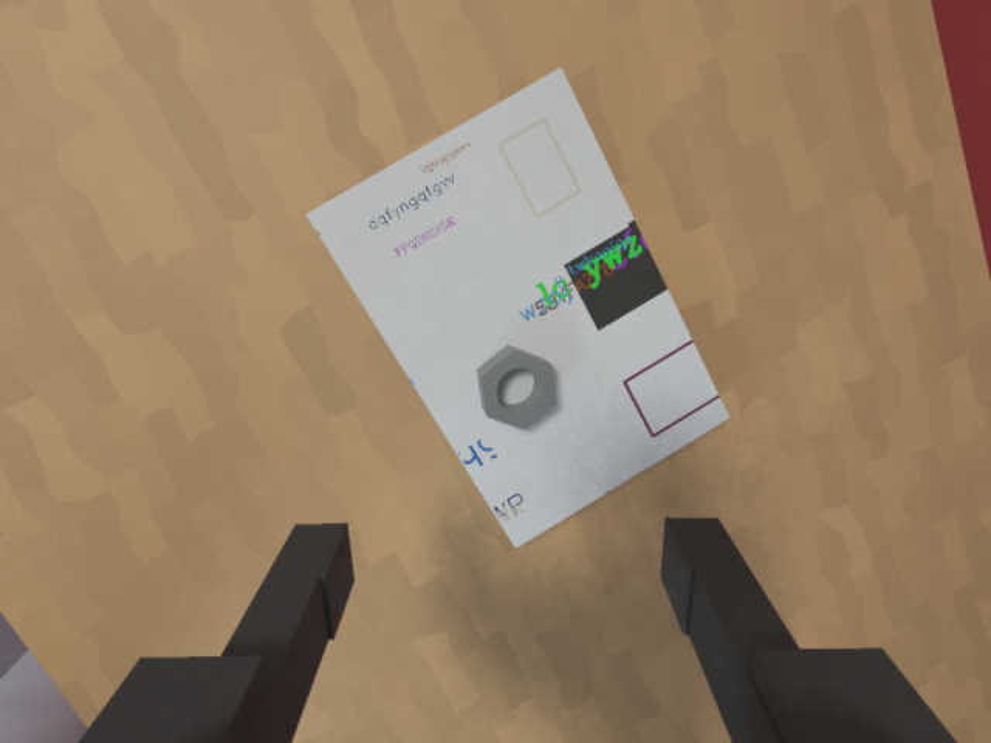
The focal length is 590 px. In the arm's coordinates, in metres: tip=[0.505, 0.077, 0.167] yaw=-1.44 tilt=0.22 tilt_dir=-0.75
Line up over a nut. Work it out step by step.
Nut: pixel (527, 406)
Going straight down, the gripper lands at: (461, 426)
Error right in the picture ~ 0.029 m
Error up in the picture ~ 0.011 m
Picture right, in the arm's axes = (cos(yaw), sin(yaw)) = (cos(-1.44), sin(-1.44)) = (0.130, -0.991)
Picture up, in the arm's axes = (-sin(yaw), cos(yaw)) = (0.991, 0.130)
Move = error right * picture right + error up * picture up = 0.029 * (0.130, -0.991) + 0.011 * (0.991, 0.130) = (0.015, -0.027) m
Target = tip + move = (0.505, 0.077) + (0.015, -0.027) = (0.520, 0.050) m
Length of the move = sqrt(0.015**2 + (-0.027)**2) = 0.031 m
Lined up before the move (within 0.02 m)? 0.031 >= 0.02, so no
